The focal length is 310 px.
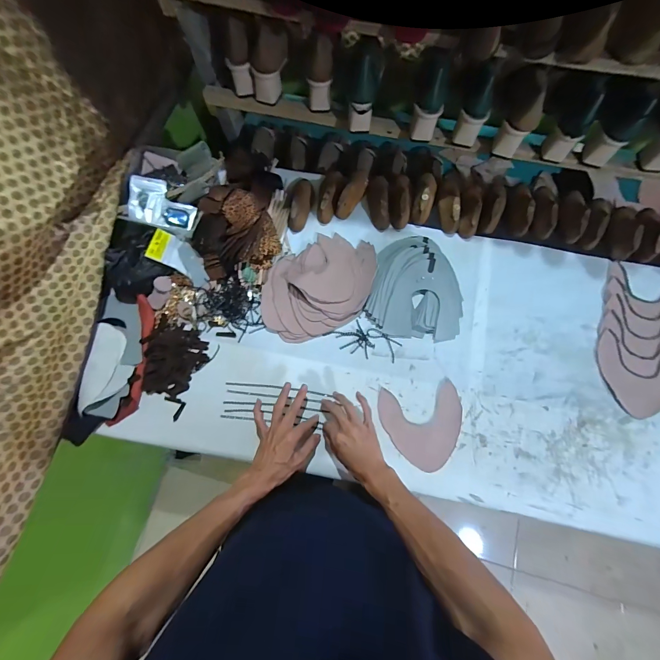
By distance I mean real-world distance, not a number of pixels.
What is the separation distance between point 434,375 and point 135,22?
1000mm

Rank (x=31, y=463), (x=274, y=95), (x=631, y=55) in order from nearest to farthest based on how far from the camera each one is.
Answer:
(x=631, y=55), (x=31, y=463), (x=274, y=95)

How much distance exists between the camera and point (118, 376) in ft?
2.131

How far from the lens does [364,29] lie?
50.8 cm

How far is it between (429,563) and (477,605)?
0.071 meters

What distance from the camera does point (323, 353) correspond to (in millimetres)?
676

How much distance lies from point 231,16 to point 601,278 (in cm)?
93.5

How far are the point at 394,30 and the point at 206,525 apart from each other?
31.15 inches

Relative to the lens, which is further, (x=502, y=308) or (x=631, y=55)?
(x=502, y=308)

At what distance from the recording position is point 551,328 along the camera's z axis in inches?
26.62

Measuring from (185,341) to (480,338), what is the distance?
25.05 inches

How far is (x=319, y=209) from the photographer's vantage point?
0.744 metres

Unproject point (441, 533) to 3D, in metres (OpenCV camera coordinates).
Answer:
(0.146, 0.267, 0.412)

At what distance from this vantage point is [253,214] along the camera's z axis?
69.1cm

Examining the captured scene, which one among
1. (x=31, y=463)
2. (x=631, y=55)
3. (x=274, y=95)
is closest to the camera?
(x=631, y=55)

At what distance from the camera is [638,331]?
67.4 cm

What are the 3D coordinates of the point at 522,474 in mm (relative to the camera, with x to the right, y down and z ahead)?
(374, 281, 612)

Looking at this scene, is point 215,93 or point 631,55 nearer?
point 631,55

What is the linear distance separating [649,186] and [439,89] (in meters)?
0.823

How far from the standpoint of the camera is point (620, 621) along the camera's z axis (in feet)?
3.921

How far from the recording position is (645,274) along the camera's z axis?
72.1cm

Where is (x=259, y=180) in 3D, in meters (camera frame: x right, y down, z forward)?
(-0.160, -0.340, 0.714)
